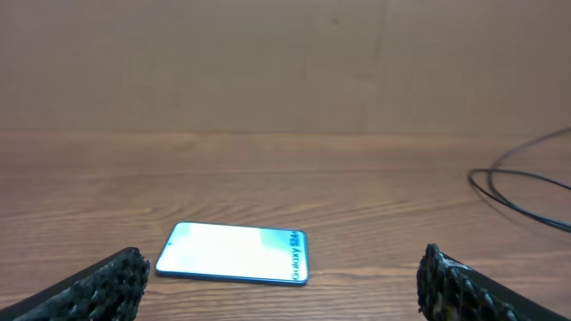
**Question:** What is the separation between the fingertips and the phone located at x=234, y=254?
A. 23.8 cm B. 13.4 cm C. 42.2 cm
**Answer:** A

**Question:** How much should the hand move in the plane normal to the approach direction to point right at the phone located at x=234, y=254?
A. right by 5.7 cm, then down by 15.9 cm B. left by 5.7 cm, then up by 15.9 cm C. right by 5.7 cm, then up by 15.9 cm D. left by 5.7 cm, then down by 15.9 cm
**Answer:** D

